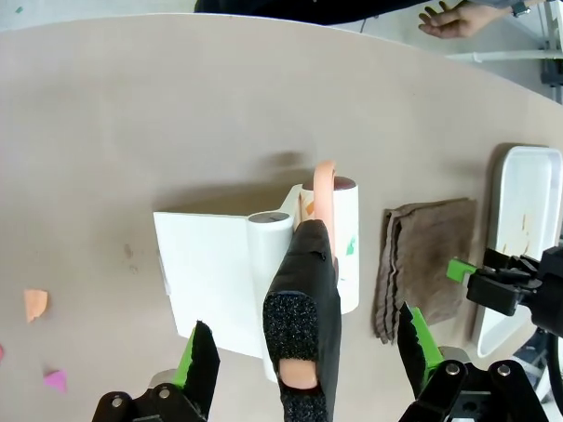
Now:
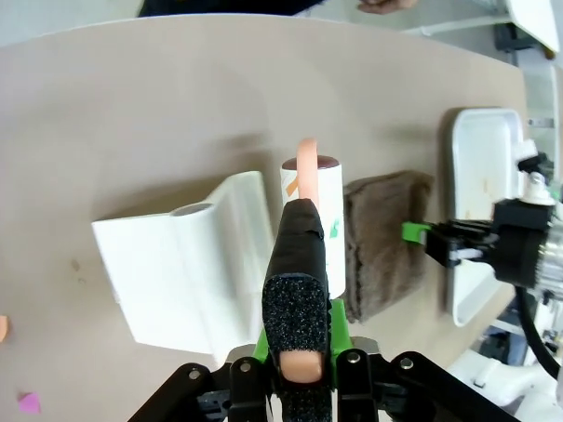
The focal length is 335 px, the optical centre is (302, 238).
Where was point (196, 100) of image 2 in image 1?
[270, 108]
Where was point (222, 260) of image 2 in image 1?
hidden
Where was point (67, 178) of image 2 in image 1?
[133, 166]
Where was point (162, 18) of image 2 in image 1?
[244, 20]
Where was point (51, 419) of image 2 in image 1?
[75, 399]
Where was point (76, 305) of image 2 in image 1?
[123, 291]
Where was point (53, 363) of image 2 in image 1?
[89, 345]
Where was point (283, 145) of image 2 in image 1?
[345, 162]
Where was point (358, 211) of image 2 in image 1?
[406, 235]
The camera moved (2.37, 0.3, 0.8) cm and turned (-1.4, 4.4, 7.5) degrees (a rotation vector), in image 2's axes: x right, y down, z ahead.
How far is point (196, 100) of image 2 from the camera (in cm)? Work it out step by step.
In image 1: (270, 108)
Lens distortion: too large to triangulate
Estimated depth: about 23.9 cm
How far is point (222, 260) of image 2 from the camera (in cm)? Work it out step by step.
In image 1: hidden, so can't triangulate
Estimated depth: about 18.0 cm
